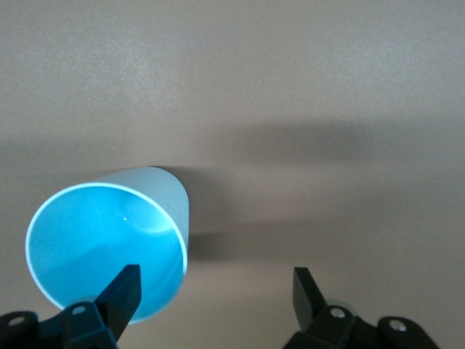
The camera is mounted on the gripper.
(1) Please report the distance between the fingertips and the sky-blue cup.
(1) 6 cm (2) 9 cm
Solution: (2)
